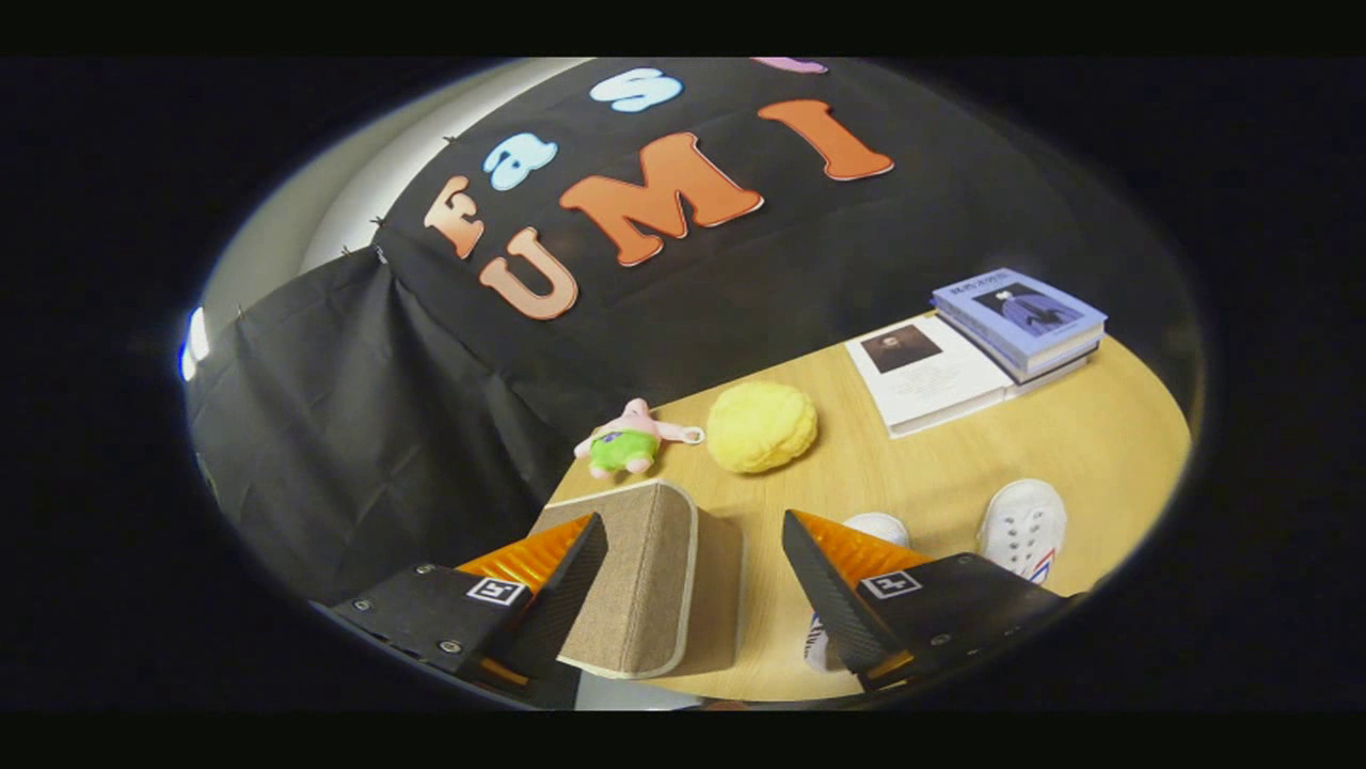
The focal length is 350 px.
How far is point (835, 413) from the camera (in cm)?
51.4
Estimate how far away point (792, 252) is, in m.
0.663
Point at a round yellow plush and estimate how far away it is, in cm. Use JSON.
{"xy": [761, 420], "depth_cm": 43.8}
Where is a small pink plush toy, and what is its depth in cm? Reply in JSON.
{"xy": [623, 441], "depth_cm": 61.5}
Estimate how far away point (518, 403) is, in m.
1.142
